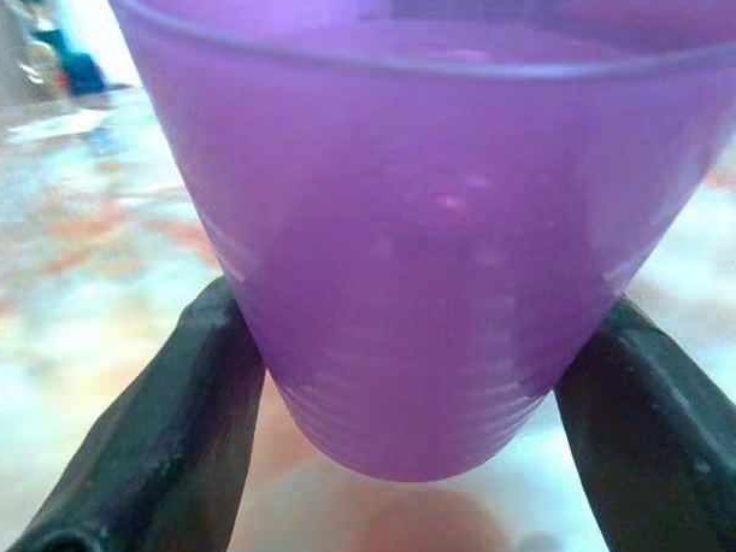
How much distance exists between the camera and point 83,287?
238 millimetres

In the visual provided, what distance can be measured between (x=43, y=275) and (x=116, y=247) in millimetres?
37

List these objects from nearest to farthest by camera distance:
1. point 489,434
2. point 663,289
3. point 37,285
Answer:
point 489,434
point 663,289
point 37,285

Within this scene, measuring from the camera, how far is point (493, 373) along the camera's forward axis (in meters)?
0.06

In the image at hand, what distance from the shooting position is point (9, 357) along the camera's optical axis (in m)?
0.20

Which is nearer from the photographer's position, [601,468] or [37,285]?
[601,468]

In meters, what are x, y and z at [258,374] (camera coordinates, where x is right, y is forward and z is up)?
(-0.018, 0.080, -0.016)

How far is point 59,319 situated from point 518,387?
0.21 meters

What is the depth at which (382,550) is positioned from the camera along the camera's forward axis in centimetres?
10.3

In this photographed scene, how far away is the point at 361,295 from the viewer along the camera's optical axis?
0.06 meters

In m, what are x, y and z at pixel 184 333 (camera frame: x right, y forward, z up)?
(-0.026, 0.069, -0.008)

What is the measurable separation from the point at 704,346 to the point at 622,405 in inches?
4.44

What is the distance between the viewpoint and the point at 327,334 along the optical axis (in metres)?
0.06

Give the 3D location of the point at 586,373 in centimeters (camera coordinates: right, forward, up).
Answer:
(3.4, 7.5, -1.5)

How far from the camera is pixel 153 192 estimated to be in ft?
1.14

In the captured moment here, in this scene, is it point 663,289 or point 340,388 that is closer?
point 340,388

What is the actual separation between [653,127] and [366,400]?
48 millimetres

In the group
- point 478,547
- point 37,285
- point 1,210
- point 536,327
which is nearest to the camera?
point 536,327

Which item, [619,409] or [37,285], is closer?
[619,409]

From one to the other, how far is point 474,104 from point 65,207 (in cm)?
37.4

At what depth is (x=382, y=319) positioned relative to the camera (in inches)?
2.22

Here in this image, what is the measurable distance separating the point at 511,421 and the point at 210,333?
0.163 ft

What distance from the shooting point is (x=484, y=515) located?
0.11m
